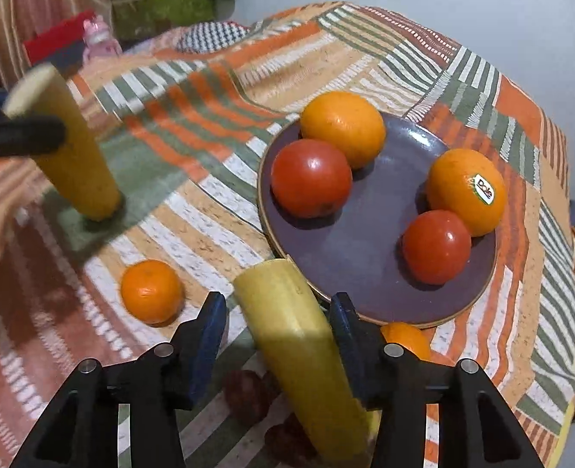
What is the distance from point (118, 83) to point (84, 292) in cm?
23.8

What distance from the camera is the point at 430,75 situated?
0.309 meters

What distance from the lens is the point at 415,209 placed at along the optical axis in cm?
19.0

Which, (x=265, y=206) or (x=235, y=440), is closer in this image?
(x=235, y=440)

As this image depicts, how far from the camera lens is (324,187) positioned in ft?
0.475

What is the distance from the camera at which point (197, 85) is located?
0.215 meters

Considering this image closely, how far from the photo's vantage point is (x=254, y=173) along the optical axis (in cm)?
19.2

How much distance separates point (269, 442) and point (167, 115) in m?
0.263

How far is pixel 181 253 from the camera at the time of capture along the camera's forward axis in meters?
0.153

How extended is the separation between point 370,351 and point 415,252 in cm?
9.0

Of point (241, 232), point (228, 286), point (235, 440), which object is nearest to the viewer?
point (235, 440)

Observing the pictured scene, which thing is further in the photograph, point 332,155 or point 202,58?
point 202,58

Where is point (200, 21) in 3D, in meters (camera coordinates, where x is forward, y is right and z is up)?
(1.052, -0.462, 1.169)

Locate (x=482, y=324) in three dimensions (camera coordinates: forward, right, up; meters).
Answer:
(0.143, 0.138, -0.063)

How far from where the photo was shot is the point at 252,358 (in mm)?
124

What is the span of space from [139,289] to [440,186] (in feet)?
0.632

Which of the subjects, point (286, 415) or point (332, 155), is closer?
point (286, 415)

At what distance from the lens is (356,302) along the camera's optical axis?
0.466ft

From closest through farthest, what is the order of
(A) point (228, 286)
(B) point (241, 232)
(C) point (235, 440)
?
(C) point (235, 440)
(A) point (228, 286)
(B) point (241, 232)

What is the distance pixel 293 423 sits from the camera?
0.107 m

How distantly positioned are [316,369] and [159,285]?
0.082m

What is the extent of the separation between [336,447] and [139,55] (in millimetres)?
431

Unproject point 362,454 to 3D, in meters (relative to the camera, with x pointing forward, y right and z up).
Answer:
(0.078, 0.032, -0.090)
